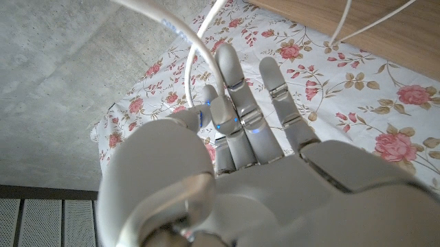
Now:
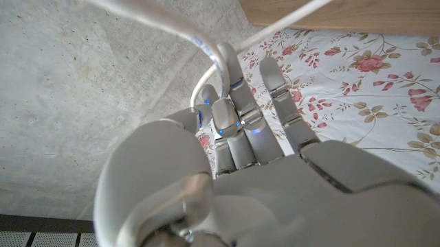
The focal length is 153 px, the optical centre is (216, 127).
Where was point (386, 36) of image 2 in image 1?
[308, 29]
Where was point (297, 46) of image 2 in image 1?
[242, 21]
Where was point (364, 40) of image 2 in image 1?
[292, 28]
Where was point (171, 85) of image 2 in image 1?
[101, 30]
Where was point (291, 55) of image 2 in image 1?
[236, 29]
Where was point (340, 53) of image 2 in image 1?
[273, 37]
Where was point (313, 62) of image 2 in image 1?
[251, 40]
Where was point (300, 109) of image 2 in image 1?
hidden
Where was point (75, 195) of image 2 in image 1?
out of view
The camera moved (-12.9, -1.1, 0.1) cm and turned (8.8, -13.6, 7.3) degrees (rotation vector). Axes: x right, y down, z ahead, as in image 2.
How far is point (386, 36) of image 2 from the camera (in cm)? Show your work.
Match in image 1: (308, 29)
Lens distortion: small, but non-square pixels can throw off triangulation
Estimated depth ≈ 44.3 cm
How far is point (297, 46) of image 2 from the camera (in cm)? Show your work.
Match in image 1: (242, 21)
Lens distortion: small, but non-square pixels can throw off triangulation
Estimated depth ≈ 65.2 cm
